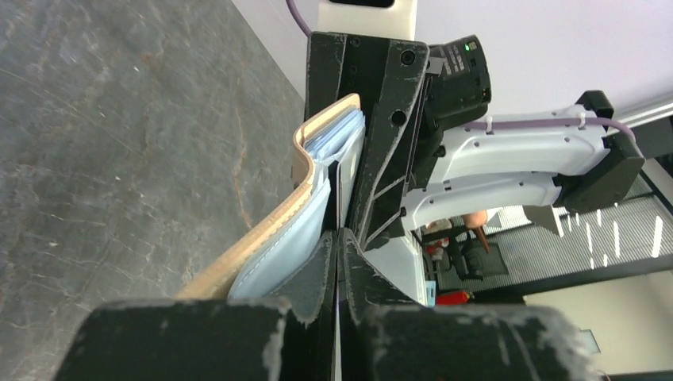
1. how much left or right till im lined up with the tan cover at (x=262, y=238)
0.8 inches to the left
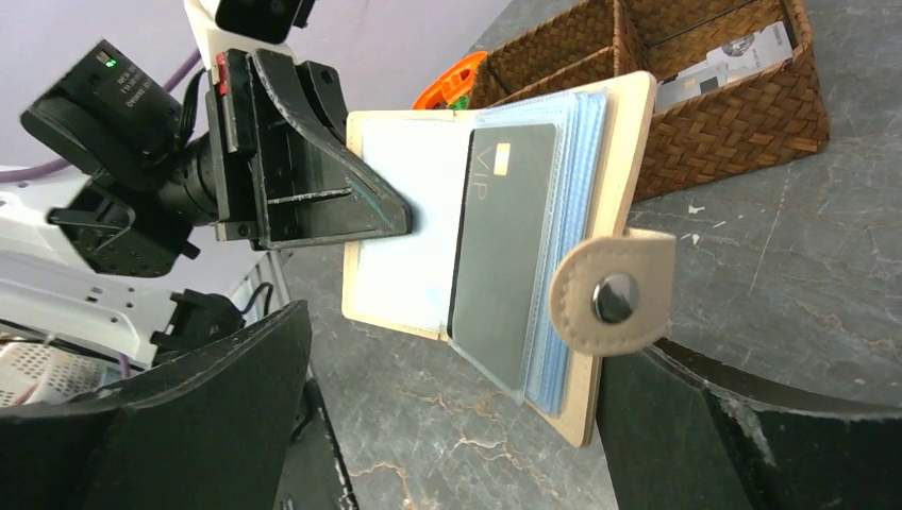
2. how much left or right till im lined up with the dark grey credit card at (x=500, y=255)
0.8 inches to the right
